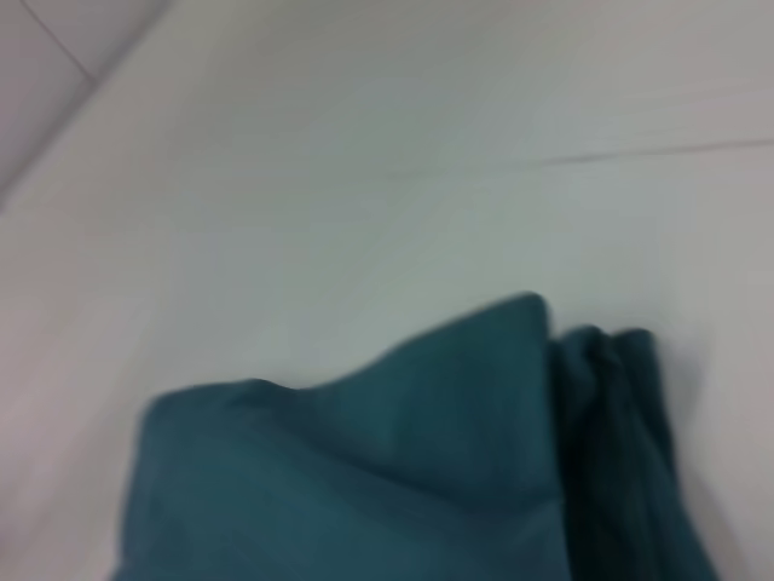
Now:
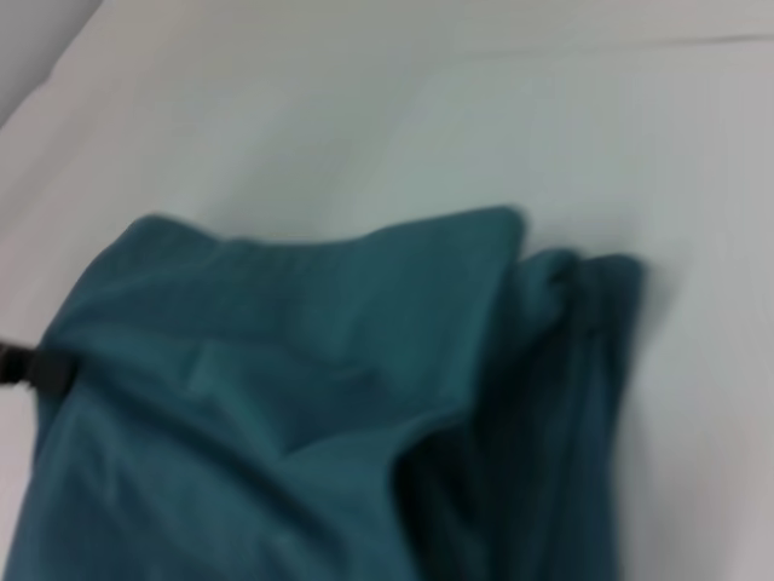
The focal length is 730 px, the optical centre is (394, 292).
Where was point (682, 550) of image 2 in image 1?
out of view
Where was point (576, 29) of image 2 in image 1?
[454, 151]
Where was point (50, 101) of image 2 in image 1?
out of view
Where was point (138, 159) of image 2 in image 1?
[72, 276]
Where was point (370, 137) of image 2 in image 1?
[282, 247]
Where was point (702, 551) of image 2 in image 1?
out of view
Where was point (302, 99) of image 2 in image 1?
[224, 216]
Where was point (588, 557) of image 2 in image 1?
out of view
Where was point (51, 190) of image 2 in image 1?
out of view
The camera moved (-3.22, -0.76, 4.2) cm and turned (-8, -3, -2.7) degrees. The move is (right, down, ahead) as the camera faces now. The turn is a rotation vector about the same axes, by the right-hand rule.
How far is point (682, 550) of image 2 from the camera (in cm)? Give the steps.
Same point in image 1: out of view, so can't triangulate
Depth ≈ 24.5 cm
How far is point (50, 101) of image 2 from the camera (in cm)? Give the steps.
Same point in image 1: out of view, so can't triangulate
Depth ≈ 74.8 cm
